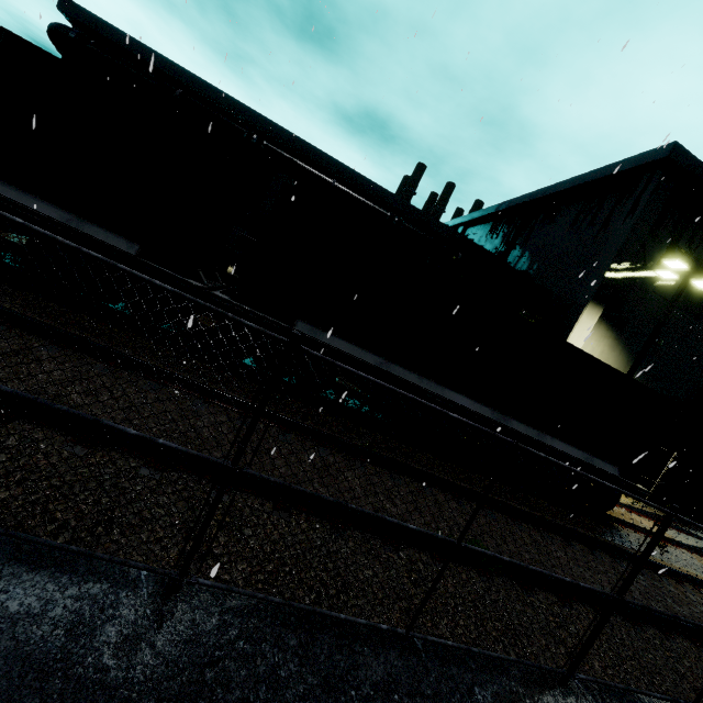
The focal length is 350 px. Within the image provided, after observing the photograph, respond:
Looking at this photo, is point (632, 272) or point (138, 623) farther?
point (632, 272)

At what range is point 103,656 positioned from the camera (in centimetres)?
218

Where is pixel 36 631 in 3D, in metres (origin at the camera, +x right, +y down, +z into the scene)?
(-1.91, 1.70, 2.14)

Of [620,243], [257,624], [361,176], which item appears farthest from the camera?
[361,176]

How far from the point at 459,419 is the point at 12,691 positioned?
3118mm

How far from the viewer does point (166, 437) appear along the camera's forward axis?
4328 mm

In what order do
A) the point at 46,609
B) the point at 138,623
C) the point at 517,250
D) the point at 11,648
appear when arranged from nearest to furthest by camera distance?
the point at 11,648 < the point at 46,609 < the point at 138,623 < the point at 517,250

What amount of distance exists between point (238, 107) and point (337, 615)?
26.0 m

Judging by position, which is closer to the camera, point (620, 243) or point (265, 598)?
point (265, 598)

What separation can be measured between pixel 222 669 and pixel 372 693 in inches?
48.9

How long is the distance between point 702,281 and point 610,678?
16.6 m

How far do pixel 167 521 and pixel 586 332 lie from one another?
65.6 feet

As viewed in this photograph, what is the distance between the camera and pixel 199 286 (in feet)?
23.4

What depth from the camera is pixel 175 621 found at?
8.54 ft

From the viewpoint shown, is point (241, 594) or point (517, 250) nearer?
point (241, 594)

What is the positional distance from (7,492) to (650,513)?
20.6 metres

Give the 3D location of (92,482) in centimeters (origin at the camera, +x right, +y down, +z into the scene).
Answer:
(-235, 119, 319)

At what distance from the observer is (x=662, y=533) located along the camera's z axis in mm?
3531

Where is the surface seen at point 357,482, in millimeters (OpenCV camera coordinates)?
(96, 2080, 5570)

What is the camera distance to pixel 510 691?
11.1 ft

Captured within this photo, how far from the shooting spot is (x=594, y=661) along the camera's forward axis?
4.22 m

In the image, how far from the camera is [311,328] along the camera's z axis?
25.5 feet

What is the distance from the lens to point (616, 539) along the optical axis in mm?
9742
